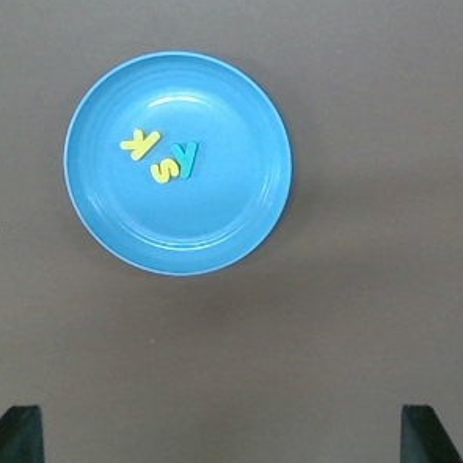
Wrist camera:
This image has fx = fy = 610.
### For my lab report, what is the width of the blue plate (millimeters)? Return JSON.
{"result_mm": 199}

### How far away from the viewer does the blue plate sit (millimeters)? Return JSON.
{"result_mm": 556}

